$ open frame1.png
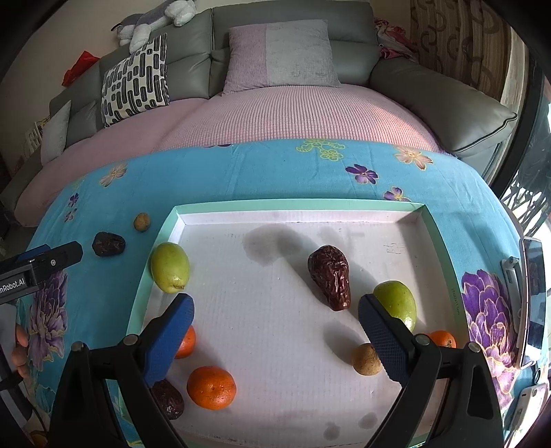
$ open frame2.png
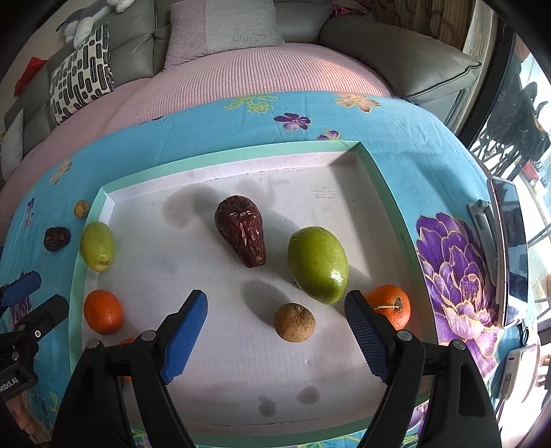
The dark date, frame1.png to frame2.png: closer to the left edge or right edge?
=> Left edge
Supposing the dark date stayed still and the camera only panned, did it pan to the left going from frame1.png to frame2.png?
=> No
